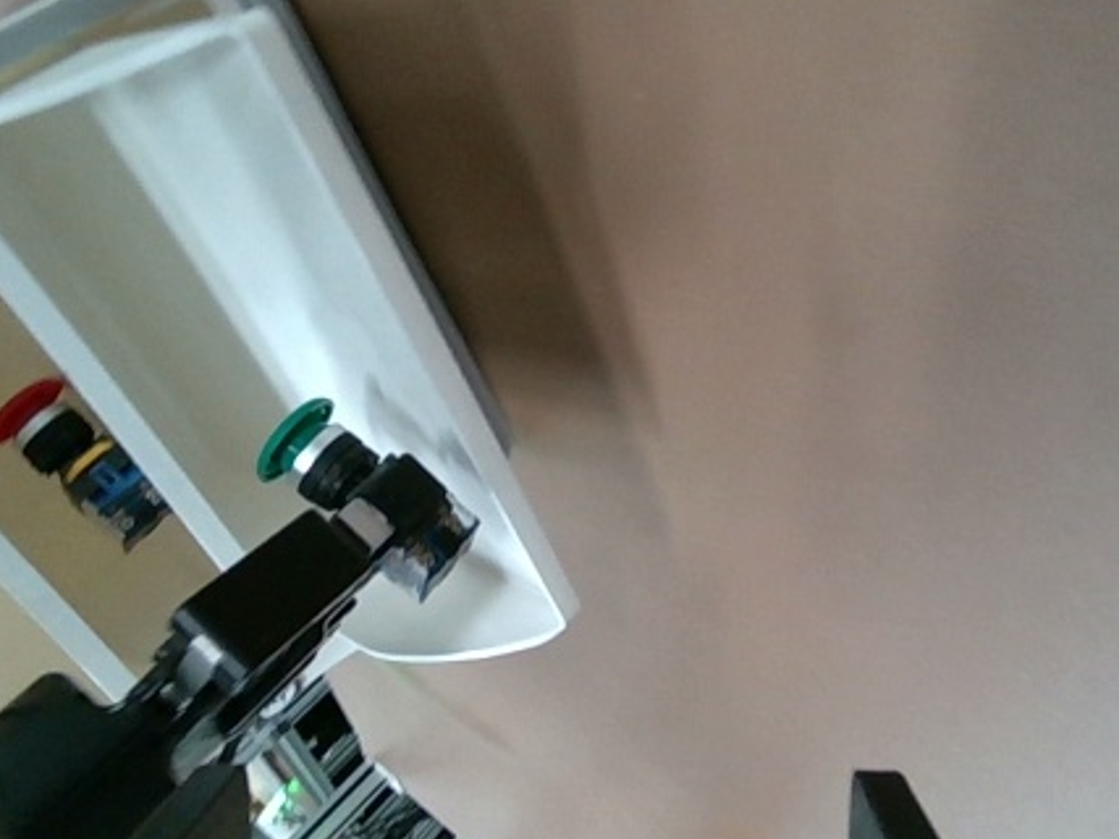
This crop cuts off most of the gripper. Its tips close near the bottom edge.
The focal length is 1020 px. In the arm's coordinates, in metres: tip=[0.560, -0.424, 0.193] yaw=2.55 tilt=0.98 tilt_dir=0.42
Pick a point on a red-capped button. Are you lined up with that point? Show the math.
Red-capped button: at (32, 420)
Going straight down, the gripper lands at: (1037, 218)
Gap right in the image ~ -0.327 m
Gap up in the image ~ -0.152 m
Image right, in the arm's axes = (cos(yaw), sin(yaw)) = (cos(2.55), sin(2.55)) = (-0.830, 0.558)
Image up, in the arm's axes = (-sin(yaw), cos(yaw)) = (-0.558, -0.830)
Move = gap right * image right + gap up * image up = -0.327 * (-0.830, 0.558) + (-0.152) * (-0.558, -0.830) = (0.356, -0.056) m
Target = tip + move = (0.560, -0.424) + (0.356, -0.056) = (0.916, -0.480) m
Length of the move = sqrt(0.356**2 + (-0.056)**2) = 0.360 m
Lined up (within 0.02 m)? 0.360 >= 0.02, so no
